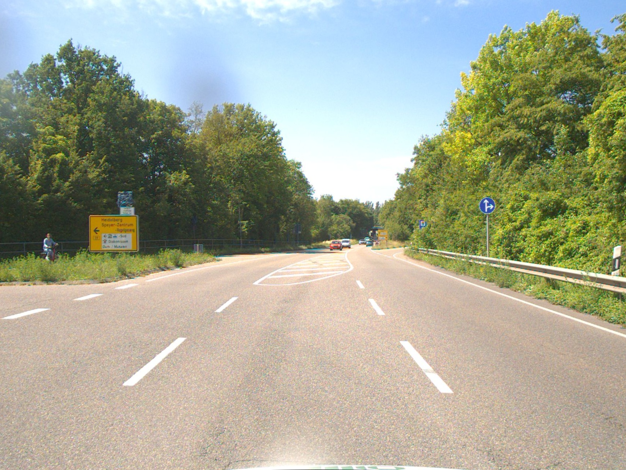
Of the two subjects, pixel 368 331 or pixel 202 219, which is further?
pixel 202 219

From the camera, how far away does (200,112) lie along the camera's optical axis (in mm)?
63991

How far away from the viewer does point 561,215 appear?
878 inches

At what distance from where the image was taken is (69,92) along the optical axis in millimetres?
47221

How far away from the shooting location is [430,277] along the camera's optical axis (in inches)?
892

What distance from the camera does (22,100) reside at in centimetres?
4515

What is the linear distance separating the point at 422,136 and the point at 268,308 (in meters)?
46.3

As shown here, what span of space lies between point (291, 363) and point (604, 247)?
44.7 feet

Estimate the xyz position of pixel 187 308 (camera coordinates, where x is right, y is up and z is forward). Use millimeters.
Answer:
(-2501, -1397, 12703)

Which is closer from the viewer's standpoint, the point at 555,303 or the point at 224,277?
the point at 555,303

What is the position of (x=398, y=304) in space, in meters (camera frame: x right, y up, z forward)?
(1.86, -1.43, 13.66)

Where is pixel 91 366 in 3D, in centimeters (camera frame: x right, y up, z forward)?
(-246, -139, 704)

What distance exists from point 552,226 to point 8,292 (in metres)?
17.0

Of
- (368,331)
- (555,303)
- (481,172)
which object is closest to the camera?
(368,331)

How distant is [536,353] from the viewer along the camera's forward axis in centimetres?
826

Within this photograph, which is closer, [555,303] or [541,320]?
[541,320]

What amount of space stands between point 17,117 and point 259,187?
34.7 metres

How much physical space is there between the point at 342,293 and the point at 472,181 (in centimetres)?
2312

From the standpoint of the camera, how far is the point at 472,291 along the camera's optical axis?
16961 mm

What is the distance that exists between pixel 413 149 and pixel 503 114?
28.5 meters

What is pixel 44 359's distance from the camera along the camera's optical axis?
7.51m

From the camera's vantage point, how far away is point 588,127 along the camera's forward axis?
18818mm

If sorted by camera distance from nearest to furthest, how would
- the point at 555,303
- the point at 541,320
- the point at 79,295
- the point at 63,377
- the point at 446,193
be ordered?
the point at 63,377 < the point at 541,320 < the point at 555,303 < the point at 79,295 < the point at 446,193
